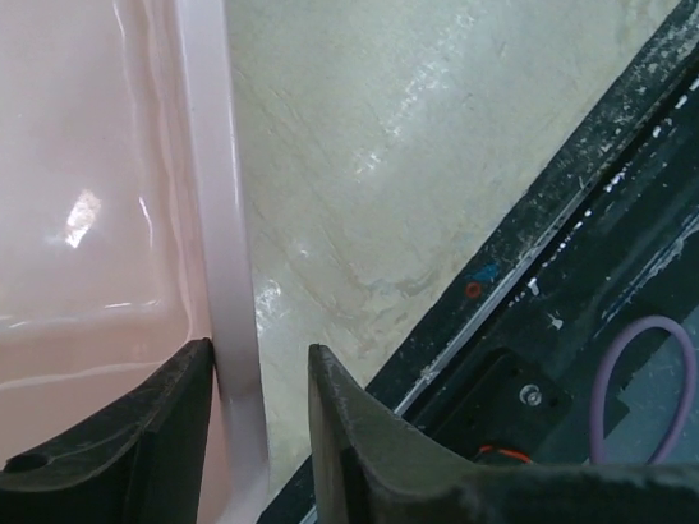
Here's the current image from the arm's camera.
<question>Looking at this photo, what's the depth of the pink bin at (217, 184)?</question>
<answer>123 millimeters</answer>
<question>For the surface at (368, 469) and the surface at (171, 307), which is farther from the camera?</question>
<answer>the surface at (171, 307)</answer>
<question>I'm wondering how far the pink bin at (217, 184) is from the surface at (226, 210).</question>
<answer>6 millimeters</answer>
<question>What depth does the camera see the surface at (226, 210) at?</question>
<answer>125 millimeters</answer>
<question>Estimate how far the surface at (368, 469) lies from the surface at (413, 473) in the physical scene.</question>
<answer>5 millimeters</answer>
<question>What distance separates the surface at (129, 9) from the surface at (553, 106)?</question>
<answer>223 millimeters</answer>
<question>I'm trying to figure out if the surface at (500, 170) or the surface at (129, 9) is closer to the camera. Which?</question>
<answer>the surface at (129, 9)</answer>
